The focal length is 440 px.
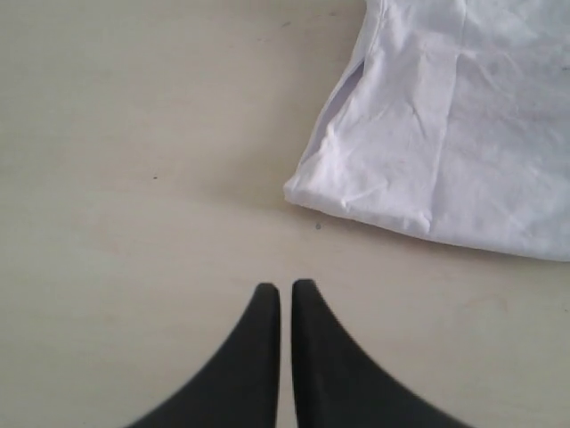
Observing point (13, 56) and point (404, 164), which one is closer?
point (404, 164)

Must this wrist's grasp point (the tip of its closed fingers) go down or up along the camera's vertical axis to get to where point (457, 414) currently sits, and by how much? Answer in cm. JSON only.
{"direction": "down", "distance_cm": 10.2}

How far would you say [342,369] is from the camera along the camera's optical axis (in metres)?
0.074

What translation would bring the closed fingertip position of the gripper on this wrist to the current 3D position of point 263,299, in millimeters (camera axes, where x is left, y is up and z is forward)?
(4, 7, -15)

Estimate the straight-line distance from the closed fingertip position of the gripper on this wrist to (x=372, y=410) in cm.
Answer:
6.0

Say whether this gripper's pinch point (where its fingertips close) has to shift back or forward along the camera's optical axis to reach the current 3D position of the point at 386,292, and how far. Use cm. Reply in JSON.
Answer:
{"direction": "forward", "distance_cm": 19.8}

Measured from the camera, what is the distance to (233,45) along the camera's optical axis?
0.492m

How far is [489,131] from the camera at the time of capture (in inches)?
12.95

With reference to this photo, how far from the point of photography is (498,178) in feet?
1.024

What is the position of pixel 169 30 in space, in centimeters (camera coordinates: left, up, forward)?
(13.6, 19.7, 52.9)

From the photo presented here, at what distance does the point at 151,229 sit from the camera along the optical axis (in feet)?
1.281

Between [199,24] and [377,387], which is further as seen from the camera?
[199,24]

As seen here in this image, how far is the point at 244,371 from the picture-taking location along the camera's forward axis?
0.242ft

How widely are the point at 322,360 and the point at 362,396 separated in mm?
13

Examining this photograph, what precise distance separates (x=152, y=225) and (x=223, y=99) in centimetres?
15.0

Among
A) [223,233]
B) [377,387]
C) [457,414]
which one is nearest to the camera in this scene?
[377,387]

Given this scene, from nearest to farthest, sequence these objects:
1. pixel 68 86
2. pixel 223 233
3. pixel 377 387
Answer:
pixel 377 387 → pixel 223 233 → pixel 68 86

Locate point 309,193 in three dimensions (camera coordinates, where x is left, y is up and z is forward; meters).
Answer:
(-0.020, 0.002, 0.329)

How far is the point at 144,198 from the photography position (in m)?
0.410

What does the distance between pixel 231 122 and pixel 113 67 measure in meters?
0.185

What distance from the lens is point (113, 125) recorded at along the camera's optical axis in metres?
0.468

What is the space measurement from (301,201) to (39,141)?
317 millimetres

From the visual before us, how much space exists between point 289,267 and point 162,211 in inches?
5.24

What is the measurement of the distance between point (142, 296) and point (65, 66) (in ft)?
1.090

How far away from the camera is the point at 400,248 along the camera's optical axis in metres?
0.333

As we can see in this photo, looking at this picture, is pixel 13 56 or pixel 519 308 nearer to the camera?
pixel 519 308

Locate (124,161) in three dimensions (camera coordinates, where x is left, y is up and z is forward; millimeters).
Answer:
(158, 33, 438)
